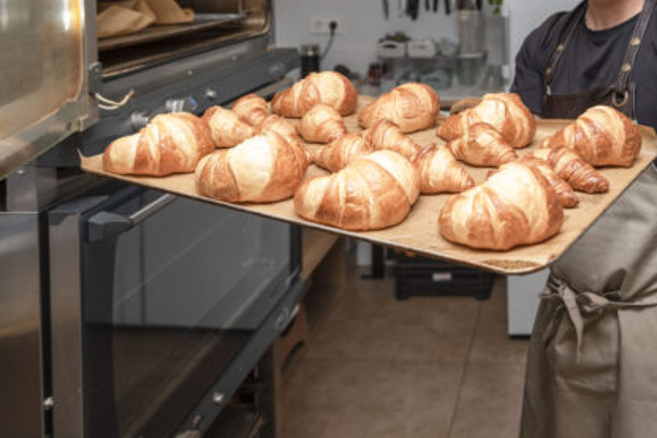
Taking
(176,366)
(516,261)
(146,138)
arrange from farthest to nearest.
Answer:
(176,366) → (146,138) → (516,261)

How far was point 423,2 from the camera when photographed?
5.48 m

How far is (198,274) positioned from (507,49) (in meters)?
2.53

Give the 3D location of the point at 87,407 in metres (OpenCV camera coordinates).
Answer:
(-0.31, 0.24, 1.42)

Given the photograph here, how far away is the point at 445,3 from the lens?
210 inches

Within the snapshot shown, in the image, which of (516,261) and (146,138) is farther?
(146,138)

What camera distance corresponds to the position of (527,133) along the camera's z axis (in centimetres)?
162

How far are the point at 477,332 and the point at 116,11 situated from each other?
9.14 feet

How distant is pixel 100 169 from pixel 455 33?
4.18 meters

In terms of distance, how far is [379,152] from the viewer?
1.33 m

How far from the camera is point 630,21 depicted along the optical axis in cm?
181

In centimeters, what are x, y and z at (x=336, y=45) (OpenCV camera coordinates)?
(4, -90, 561)

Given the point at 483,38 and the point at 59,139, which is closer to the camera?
the point at 59,139

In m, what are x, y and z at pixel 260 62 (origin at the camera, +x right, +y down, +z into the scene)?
(-0.14, -0.32, 2.19)

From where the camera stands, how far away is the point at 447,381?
3.97 meters

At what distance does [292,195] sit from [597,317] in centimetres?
72

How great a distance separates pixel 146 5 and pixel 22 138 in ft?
3.80

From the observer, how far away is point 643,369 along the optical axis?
71.5 inches

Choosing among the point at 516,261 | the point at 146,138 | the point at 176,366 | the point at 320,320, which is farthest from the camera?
the point at 320,320

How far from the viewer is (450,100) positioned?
469 centimetres

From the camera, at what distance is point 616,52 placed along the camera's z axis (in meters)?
1.81

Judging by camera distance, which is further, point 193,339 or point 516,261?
point 193,339

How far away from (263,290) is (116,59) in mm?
597
